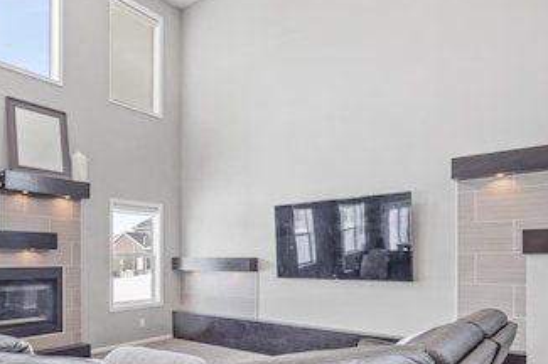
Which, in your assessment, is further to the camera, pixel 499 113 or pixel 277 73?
pixel 277 73

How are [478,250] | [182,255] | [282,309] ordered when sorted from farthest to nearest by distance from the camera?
[182,255] → [282,309] → [478,250]

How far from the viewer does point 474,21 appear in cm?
476

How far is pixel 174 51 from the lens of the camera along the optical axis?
7.06 m

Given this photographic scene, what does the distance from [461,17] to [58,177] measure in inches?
173

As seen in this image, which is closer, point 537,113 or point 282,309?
point 537,113

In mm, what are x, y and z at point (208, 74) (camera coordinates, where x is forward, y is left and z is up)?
(6764, 1015, 1520)

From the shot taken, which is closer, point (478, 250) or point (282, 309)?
point (478, 250)

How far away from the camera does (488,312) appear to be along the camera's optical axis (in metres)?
2.91

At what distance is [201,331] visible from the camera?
5.96m

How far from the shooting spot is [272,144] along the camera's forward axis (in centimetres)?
595

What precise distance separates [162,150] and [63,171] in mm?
1747

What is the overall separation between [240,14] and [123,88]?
6.19ft

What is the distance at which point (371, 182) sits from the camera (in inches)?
201

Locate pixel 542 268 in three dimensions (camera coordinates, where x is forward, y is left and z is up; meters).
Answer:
(3.66, -1.93, -0.67)

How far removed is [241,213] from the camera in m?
6.08

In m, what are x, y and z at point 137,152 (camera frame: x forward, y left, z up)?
(6.21, 1.94, 0.40)

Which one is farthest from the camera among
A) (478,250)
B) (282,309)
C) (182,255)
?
(182,255)

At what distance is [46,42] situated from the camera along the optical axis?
5.34 meters

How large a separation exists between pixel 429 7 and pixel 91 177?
413cm

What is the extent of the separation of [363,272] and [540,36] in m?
2.54

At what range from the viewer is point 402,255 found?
15.4 ft

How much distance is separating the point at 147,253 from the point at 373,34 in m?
3.93
